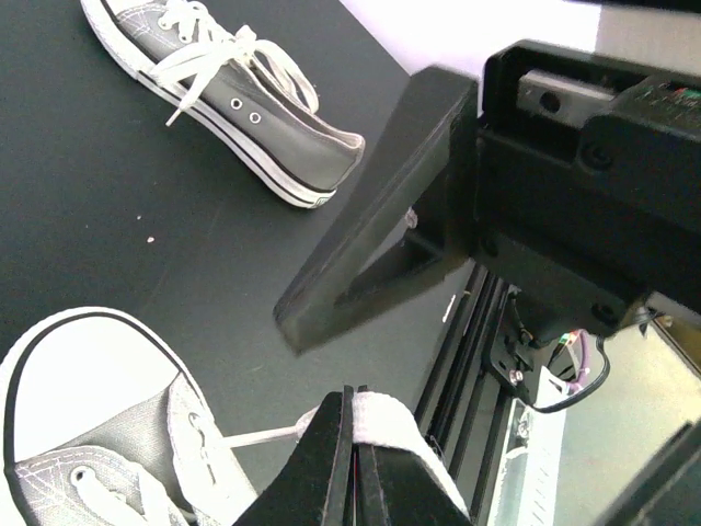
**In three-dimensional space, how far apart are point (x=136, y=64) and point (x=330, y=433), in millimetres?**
351

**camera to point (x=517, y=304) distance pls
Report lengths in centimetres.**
47.1

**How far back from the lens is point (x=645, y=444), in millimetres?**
527

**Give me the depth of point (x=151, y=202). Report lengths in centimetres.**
29.4

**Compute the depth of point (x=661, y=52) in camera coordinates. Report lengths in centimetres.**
11.7

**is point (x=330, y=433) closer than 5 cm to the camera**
No.

